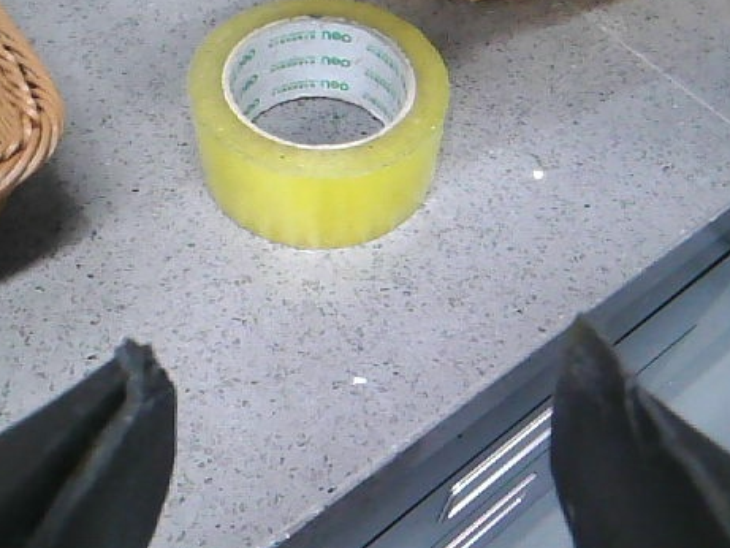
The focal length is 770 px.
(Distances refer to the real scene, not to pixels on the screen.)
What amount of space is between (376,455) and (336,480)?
0.67 inches

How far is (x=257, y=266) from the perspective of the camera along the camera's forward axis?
1.083 feet

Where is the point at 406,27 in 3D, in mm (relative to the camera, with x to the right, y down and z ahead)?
(19, -112, 348)

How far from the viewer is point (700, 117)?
0.39 meters

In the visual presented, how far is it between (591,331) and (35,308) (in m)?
0.26

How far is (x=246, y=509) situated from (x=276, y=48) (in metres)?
0.20

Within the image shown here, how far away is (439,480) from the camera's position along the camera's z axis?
14.84 inches

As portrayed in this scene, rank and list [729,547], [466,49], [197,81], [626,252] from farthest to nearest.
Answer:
1. [466,49]
2. [626,252]
3. [197,81]
4. [729,547]

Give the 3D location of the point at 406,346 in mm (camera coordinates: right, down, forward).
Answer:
(17, 29, 312)

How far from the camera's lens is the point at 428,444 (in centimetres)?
30.2

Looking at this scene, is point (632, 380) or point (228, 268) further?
point (228, 268)

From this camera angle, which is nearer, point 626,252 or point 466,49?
point 626,252

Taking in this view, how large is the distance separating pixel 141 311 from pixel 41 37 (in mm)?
178

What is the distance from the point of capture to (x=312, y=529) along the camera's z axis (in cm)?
28.3

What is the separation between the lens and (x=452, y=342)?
31.4 cm

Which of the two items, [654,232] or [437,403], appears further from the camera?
[654,232]

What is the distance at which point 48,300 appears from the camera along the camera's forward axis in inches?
12.40

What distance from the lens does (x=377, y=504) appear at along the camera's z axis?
1.051 feet

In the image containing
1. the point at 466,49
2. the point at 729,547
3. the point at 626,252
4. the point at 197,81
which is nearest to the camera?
the point at 729,547

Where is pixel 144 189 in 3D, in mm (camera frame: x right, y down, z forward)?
(-99, -38, 349)

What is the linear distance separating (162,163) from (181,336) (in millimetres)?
92

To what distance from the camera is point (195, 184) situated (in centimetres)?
35.3

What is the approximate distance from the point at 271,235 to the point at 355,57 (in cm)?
9.5
